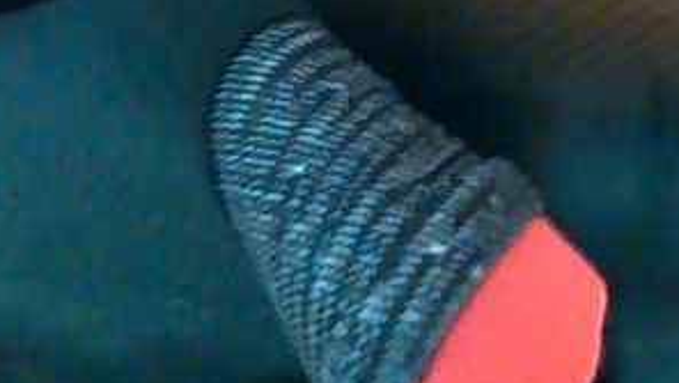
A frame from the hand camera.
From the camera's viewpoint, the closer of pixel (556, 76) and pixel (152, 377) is pixel (556, 76).
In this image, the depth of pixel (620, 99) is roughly sixteen centimetres.
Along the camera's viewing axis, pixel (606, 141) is sixteen centimetres out.
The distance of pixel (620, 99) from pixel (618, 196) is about two centimetres.
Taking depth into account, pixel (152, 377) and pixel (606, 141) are twelve centimetres apart.
